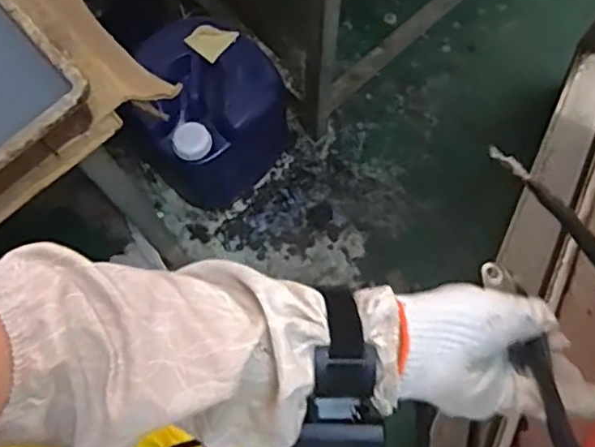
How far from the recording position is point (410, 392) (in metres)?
0.387

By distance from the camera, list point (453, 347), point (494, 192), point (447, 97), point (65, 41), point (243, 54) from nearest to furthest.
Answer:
point (453, 347)
point (65, 41)
point (243, 54)
point (494, 192)
point (447, 97)

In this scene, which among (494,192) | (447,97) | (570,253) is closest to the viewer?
(570,253)

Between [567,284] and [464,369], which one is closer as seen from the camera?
[464,369]

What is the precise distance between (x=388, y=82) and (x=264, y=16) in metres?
0.369

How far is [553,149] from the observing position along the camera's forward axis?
4.701 ft

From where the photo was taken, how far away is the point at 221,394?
0.340 metres

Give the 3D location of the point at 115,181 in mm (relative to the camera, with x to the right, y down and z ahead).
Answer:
(-278, -67, 953)

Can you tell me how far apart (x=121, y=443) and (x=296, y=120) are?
127.2 cm

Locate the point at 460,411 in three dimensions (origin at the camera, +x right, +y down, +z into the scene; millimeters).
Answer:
(99, 112, 405)

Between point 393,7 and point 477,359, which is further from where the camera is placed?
point 393,7

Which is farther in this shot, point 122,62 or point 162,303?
point 122,62

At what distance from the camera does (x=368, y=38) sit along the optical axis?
5.429 feet

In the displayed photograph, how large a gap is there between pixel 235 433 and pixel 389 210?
3.757ft

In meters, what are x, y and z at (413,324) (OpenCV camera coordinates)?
(0.067, 0.057, 0.380)

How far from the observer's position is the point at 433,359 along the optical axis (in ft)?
1.256

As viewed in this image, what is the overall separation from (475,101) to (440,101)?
0.085 meters

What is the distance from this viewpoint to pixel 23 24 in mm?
618

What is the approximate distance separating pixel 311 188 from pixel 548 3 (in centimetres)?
85.1

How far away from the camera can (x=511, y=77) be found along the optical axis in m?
1.571

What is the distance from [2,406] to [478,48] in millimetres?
1551

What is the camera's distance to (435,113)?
1.579m

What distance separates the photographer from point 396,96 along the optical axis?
1.592m
